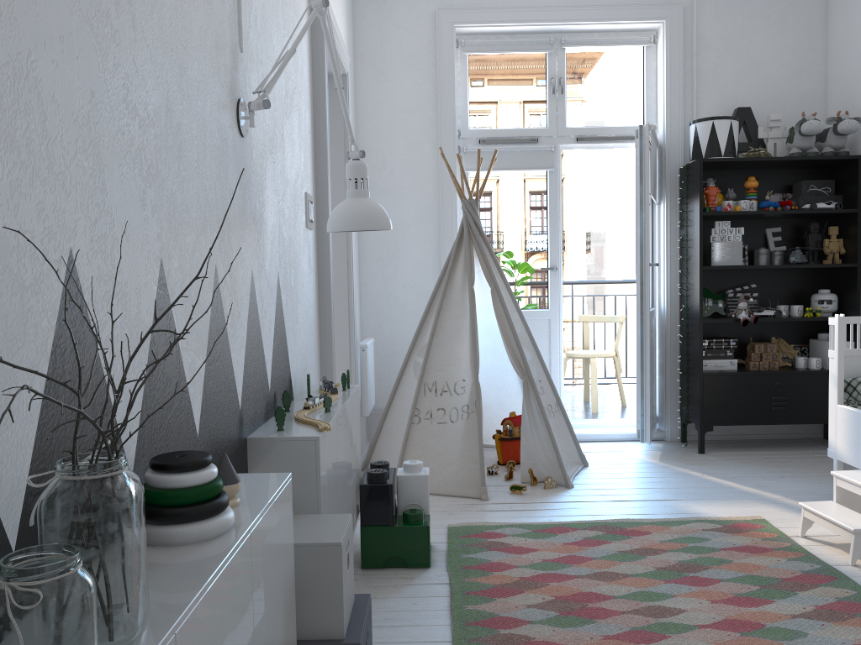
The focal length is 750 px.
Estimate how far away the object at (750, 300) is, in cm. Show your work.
Edge pixels: (725, 299), (758, 299)
Actual size ≈ 19.7 cm
Apparent size = 758 - 725 = 33 px
Distance from the camera = focal length * actual size / apparent size = 750 * 19.7 / 33 = 447.7 cm
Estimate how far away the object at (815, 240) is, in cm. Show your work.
Edge pixels: (817, 221), (809, 263)
Actual size ≈ 25.1 cm
Apparent size = sqrt((817 - 809)^2 + (263 - 221)^2) = 43 px
Distance from the camera = focal length * actual size / apparent size = 750 * 25.1 / 43 = 437.8 cm
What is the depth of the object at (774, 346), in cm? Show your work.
Edge pixels: (747, 347), (799, 354)
Actual size ≈ 31.3 cm
Apparent size = sqrt((799 - 747)^2 + (354 - 347)^2) = 52 px
Distance from the camera = focal length * actual size / apparent size = 750 * 31.3 / 52 = 451.4 cm
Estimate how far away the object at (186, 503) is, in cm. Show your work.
Edge pixels: (191, 450), (191, 543)
Actual size ≈ 14.4 cm
Apparent size = 543 - 450 = 93 px
Distance from the camera = focal length * actual size / apparent size = 750 * 14.4 / 93 = 116.1 cm
